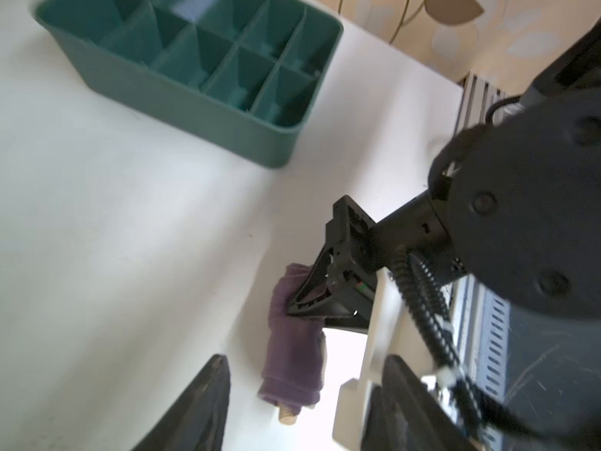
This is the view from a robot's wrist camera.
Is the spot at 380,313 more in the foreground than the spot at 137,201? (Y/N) Y
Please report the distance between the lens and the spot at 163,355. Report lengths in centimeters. 25.2 cm
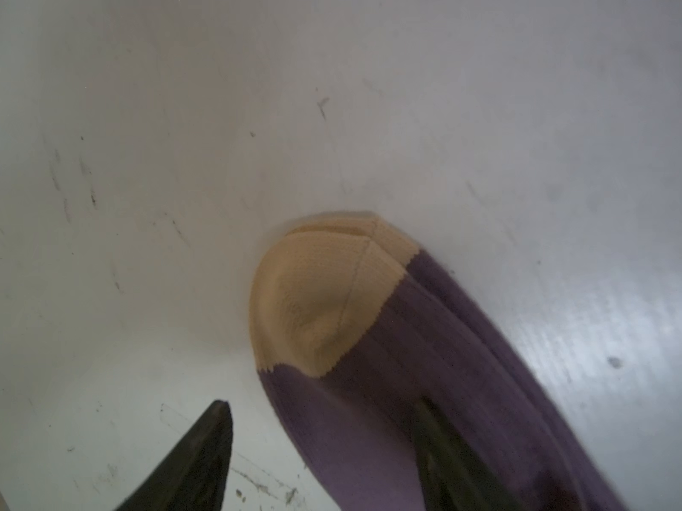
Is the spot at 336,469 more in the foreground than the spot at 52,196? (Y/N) Y
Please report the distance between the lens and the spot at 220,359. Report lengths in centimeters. 13.3 cm
